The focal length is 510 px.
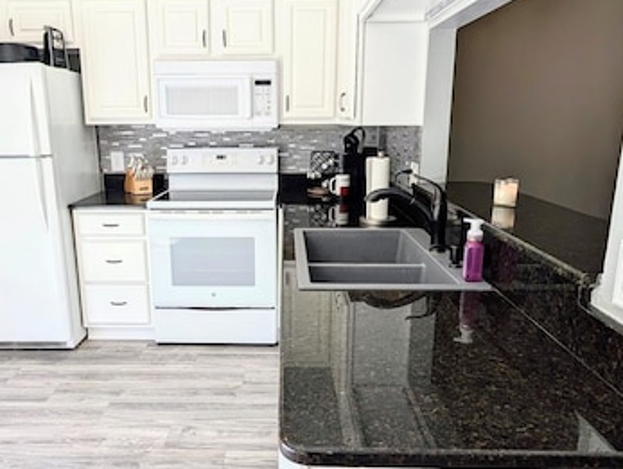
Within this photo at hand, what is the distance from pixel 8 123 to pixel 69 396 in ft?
4.80

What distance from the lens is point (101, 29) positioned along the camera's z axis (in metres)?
2.99

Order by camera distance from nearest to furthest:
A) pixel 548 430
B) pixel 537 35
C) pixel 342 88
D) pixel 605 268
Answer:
pixel 548 430
pixel 605 268
pixel 537 35
pixel 342 88

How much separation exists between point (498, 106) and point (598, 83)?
0.52 meters

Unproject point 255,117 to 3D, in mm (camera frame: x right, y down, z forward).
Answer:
(-349, -705, 3084)

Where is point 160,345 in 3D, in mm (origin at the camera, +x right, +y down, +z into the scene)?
(-944, 689, 3087)

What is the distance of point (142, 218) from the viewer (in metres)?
3.00

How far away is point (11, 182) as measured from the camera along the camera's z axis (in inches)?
105

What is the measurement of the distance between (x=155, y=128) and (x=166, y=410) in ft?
6.21

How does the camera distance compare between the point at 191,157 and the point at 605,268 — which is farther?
the point at 191,157

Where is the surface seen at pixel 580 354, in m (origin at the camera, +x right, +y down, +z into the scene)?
(0.55, 0.25, 1.10)

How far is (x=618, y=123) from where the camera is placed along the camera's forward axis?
220 cm

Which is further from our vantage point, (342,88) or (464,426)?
(342,88)

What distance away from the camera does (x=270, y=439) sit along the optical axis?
2204 mm

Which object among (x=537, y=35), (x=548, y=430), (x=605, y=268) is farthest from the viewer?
(x=537, y=35)

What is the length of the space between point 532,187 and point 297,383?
1.96 meters

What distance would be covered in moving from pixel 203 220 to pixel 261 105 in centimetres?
78

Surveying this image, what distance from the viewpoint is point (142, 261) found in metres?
3.04

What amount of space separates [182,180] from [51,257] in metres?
0.97

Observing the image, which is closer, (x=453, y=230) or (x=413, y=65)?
(x=453, y=230)

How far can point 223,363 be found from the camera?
2.89 metres

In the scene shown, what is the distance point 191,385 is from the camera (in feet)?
8.67

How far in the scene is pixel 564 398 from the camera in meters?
0.98
